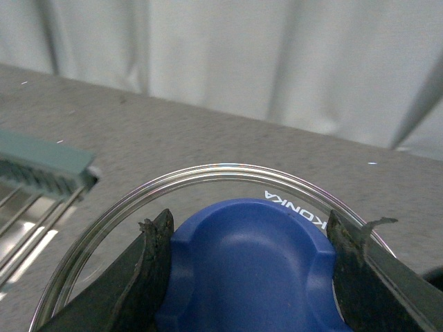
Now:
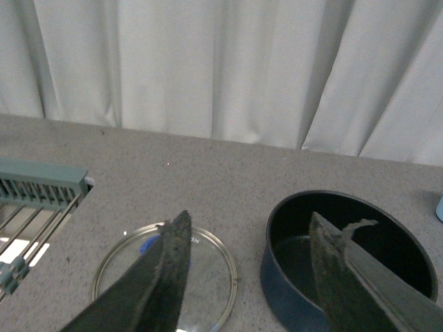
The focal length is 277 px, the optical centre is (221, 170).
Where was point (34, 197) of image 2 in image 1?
[32, 180]
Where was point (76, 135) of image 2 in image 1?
[89, 101]
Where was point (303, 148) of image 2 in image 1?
[400, 149]
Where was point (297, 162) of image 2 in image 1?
[392, 172]
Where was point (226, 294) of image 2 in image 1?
out of view
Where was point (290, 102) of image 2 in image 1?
[401, 79]
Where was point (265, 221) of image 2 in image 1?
hidden
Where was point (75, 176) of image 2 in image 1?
[76, 164]
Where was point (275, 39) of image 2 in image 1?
out of view
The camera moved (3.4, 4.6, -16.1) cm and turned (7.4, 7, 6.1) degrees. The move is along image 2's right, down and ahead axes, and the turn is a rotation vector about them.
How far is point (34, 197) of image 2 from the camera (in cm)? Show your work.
Match in image 1: (32, 180)
Lens distortion: small
With the camera's turn undone = (32, 180) rotated by (-7.4, -7, -6.1) degrees = (-22, 244)
Parallax in x = -22 - 34 = -56 px
Pixels from centre = -22 - 221 = -243 px
Depth = (focal length * move right - pixels from centre * move ahead) / parallax = (277 * 3.4 - (-243) * (-16.1)) / (-56) = (941.8 - 3912.3) / (-56) = -2970.5 / (-56) = 53.0 cm
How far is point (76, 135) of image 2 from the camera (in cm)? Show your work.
Match in image 1: (89, 101)
Lens distortion: small
With the camera's turn undone = (89, 101) rotated by (-7.4, -7, -6.1) degrees = (43, 151)
Parallax in x = 43 - 76 = -33 px
Pixels from centre = 43 - 221 = -178 px
Depth = (focal length * move right - pixels from centre * move ahead) / parallax = (277 * 3.4 - (-178) * (-16.1)) / (-33) = (941.8 - 2865.8) / (-33) = -1924 / (-33) = 58.3 cm
